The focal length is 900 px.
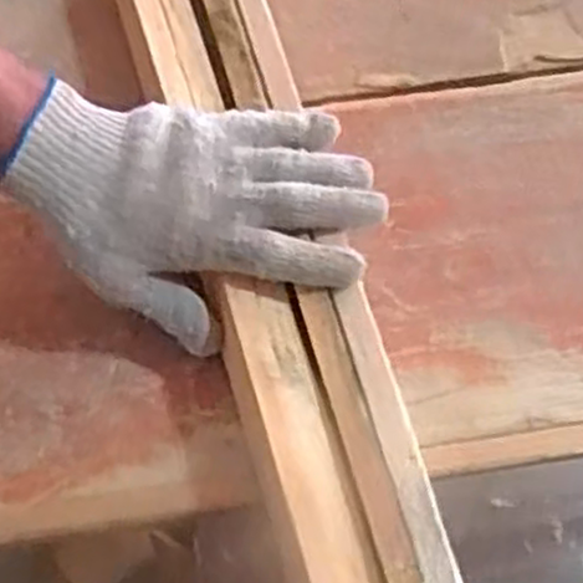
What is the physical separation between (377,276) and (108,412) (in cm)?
17.2

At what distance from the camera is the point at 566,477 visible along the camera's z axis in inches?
18.65

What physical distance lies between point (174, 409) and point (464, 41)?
31.7 cm

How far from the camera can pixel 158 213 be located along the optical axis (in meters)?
0.471

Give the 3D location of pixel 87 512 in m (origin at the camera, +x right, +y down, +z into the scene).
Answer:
(-0.107, 0.116, 0.473)

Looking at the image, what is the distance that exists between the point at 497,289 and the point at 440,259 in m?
0.039

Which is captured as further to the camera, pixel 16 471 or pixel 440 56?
pixel 440 56

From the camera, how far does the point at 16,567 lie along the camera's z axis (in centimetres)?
122.7

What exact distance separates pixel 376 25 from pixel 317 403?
0.968 ft

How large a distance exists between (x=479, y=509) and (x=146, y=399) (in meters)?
0.193

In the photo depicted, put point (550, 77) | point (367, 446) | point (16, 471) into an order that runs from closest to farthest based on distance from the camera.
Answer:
point (367, 446) < point (16, 471) < point (550, 77)

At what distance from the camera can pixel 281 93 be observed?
555 millimetres

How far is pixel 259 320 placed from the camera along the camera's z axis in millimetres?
480

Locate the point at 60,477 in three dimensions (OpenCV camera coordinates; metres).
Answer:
(-0.123, 0.100, 0.482)

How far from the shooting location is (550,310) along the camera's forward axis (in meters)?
0.518

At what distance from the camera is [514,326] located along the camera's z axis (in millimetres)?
516

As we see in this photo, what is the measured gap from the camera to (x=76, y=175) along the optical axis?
473 mm

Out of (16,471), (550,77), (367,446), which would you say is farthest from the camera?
(550,77)

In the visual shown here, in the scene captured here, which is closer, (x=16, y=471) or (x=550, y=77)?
(x=16, y=471)

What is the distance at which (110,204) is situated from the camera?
0.470 metres

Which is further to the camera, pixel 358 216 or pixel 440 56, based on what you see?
pixel 440 56

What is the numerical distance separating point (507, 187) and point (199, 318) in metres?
0.214

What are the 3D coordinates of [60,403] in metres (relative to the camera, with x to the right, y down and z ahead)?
(-0.127, 0.062, 0.504)
